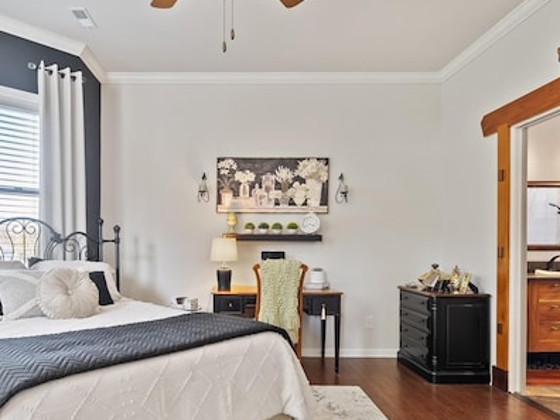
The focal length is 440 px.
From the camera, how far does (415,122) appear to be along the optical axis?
16.2 feet

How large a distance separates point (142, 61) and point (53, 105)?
102 cm

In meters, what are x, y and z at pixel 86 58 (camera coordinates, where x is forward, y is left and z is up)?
(4.32, 1.87, 1.46)

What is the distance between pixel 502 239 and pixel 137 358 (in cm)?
315

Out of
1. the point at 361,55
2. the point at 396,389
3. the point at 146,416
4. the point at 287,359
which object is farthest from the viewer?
the point at 361,55

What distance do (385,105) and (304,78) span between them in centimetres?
93

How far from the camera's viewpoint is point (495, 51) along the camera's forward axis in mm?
3982

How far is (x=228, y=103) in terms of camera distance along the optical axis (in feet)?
16.1

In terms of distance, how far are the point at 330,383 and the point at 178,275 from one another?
6.44 ft

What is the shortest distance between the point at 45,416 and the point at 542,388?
394 cm

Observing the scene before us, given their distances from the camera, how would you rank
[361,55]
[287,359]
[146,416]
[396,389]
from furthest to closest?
[361,55], [396,389], [287,359], [146,416]

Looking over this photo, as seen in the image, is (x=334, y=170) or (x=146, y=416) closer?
(x=146, y=416)

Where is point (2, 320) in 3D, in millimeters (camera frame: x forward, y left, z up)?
(2606, 1670, -664)

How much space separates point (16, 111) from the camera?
3.83 metres

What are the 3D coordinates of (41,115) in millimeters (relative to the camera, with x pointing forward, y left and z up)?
(3898, 2096, 828)

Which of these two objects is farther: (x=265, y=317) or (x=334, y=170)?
(x=334, y=170)

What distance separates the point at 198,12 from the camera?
3544 mm

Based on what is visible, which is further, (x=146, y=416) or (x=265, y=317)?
(x=265, y=317)

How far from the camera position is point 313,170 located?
485cm

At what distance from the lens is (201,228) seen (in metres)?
4.79

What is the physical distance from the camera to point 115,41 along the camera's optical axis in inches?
161

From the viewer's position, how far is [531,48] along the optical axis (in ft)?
11.6

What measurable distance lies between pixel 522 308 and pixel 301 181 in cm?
240
